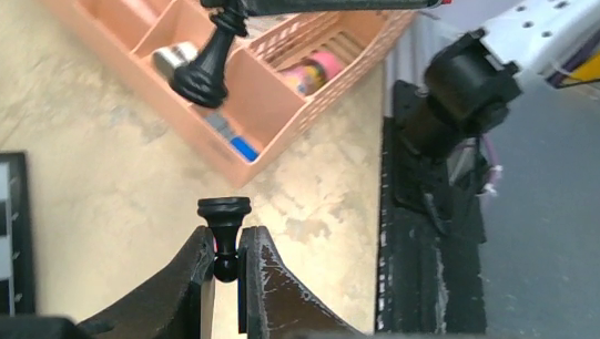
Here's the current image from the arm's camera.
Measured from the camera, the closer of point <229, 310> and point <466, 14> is point <229, 310>.
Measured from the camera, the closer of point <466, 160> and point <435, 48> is point <466, 160>.
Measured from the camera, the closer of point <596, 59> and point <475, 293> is point <475, 293>.
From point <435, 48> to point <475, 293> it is 39 centimeters.
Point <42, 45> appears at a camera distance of 46 centimeters.
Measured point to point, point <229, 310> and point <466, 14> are 78 centimeters apart.
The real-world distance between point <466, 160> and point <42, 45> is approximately 48 centimeters.
